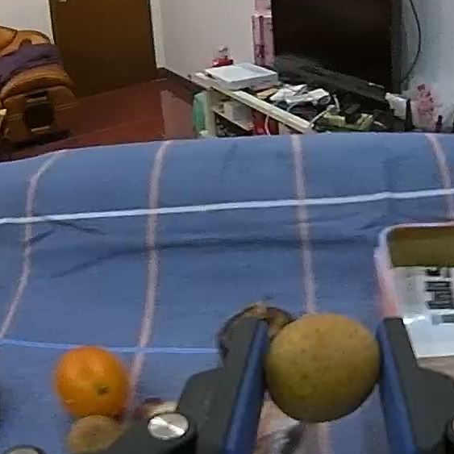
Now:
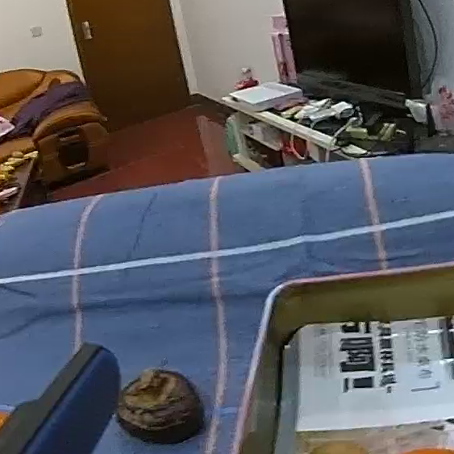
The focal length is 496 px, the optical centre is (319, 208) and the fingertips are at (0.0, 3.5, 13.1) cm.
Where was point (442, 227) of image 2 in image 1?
out of view
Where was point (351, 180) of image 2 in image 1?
[425, 149]
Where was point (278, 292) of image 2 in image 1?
[386, 234]
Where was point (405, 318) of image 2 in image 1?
out of view
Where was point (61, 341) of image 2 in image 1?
[137, 280]
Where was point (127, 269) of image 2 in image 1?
[216, 211]
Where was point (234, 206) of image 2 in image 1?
[318, 160]
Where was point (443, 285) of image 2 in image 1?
out of view
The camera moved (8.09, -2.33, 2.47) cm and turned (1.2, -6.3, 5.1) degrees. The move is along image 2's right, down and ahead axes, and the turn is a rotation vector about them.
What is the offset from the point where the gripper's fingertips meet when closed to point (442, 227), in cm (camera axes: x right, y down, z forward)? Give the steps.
Match in image 1: out of view, so can't triangulate
Estimated depth ~ 25.6 cm
Right of the camera ~ 6.5 cm
Down from the camera ~ 1.0 cm
From the fingertips = (right, down, depth) - fingertips = (6.5, 1.0, 25.6) - (0.0, 3.5, 13.1) = (6.5, -2.5, 12.5) cm
If I closed now, would that point be between the fingertips? no
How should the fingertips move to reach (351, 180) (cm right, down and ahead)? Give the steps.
Match in image 1: (425, 149)
Lens distortion: small
With the camera's turn undone = (425, 149) rotated by (-1.2, 6.3, -5.1) degrees = (478, 146)
Disparity in x = 478 - 351 = 127 px
Pixels from centre = 478 - 319 = 159 px
Depth = (focal length * move right - pixels from centre * move ahead) / disparity = (496 * 8.09 - 159 * 2.47) / 127 = (4012.64 - 392.73) / 127 = 3619.91 / 127 = 28.5 cm
Right of the camera = (x - centre x) * depth / focal length = (351 - 319) * 28.5 / 496 = 1.8 cm
Down from the camera = (y - centre y) * depth / focal length = (180 - 208) * 28.5 / 496 = -1.6 cm
From the fingertips = (right, down, depth) - fingertips = (1.8, -1.6, 28.5) - (0.0, 3.5, 13.1) = (1.8, -5.1, 15.4) cm
If I closed now, would that point be between the fingertips? no
